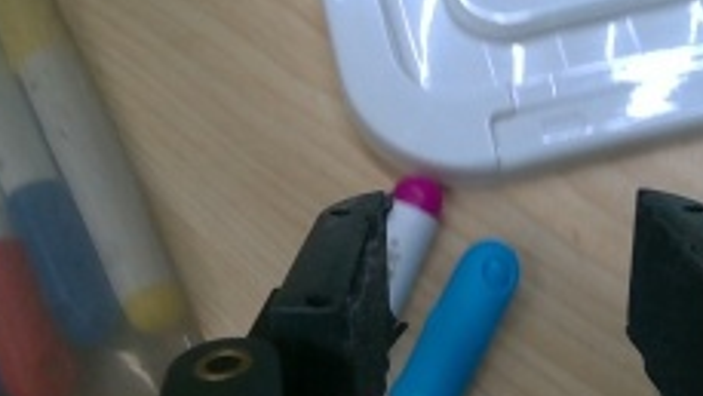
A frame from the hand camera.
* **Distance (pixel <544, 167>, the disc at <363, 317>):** no disc in view
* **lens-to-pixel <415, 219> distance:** 17 cm
